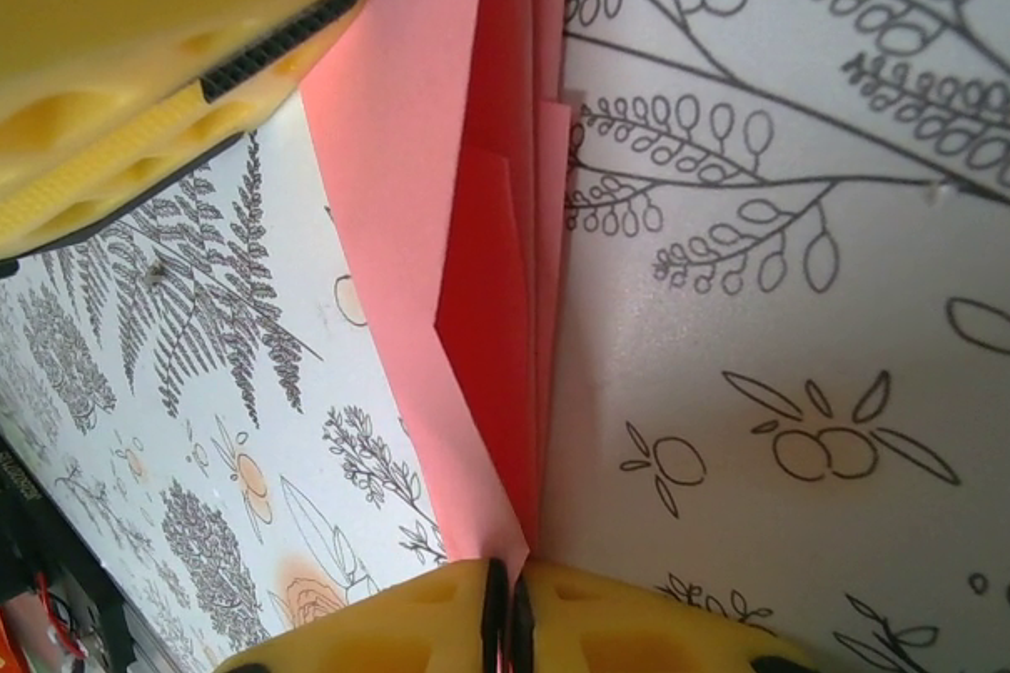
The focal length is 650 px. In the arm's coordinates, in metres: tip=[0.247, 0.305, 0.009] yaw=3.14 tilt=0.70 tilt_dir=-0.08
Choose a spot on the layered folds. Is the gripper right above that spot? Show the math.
Layered folds: pixel (498, 306)
Where the gripper would land: (510, 586)
Gap right in the picture ~ 0.002 m
Gap up in the picture ~ 0.044 m
Picture right, in the arm's axes = (cos(yaw), sin(yaw)) = (cos(3.14), sin(3.14)) = (-1.000, 0.002)
Picture up, in the arm's axes = (-sin(yaw), cos(yaw)) = (-0.002, -1.000)
Move = gap right * picture right + gap up * picture up = 0.002 * (-1.000, 0.002) + 0.044 * (-0.002, -1.000) = (-0.002, -0.044) m
Goal = tip + move = (0.247, 0.305) + (-0.002, -0.044) = (0.245, 0.261) m
Distance to move = sqrt((-0.002)**2 + (-0.044)**2) = 0.044 m
Lined up (within 0.02 m)? 0.044 >= 0.02, so no
